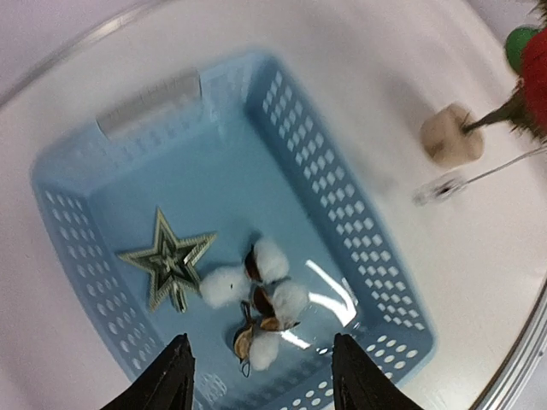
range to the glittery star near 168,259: 9 in.
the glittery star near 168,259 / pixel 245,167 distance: 4 in.
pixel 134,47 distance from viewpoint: 11 in.
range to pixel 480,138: 11 in.
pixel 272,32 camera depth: 12 in.
